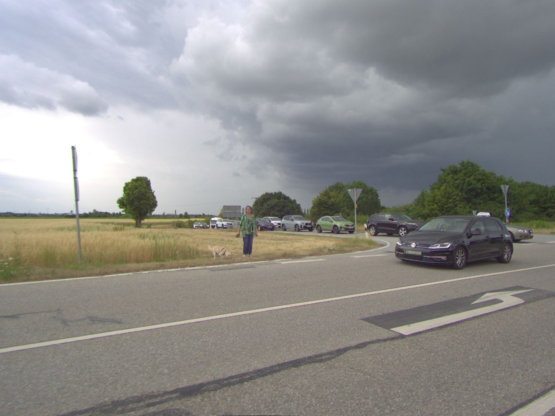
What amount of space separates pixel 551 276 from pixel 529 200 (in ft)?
175

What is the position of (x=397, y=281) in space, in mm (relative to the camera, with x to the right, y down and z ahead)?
(2498, 1484, 7268)

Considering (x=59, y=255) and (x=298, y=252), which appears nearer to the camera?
(x=59, y=255)

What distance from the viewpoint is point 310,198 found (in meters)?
57.0

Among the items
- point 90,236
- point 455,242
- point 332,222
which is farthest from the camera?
point 332,222

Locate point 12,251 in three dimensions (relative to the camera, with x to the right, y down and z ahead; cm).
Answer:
(-668, 105, 826)

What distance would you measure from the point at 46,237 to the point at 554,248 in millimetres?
18926

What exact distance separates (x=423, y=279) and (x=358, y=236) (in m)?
10.1

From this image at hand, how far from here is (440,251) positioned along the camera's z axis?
9418 millimetres

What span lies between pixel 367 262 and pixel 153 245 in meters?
6.45

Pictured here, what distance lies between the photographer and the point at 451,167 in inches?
2116

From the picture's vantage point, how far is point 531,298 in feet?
20.2

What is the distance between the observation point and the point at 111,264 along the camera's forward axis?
8036mm

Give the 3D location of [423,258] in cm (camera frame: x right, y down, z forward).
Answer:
(444, 150, 1068)

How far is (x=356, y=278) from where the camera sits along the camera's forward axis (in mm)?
7504

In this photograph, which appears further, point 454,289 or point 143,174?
point 143,174

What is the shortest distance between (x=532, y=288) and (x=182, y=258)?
8167mm

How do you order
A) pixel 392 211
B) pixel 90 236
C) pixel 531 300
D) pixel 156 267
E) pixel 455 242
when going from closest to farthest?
pixel 531 300 → pixel 156 267 → pixel 455 242 → pixel 90 236 → pixel 392 211

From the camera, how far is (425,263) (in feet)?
32.2

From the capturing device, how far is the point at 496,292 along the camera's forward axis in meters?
6.58

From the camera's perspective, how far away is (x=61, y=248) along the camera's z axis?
923 cm

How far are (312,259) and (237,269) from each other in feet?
8.86

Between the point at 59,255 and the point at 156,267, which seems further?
the point at 59,255
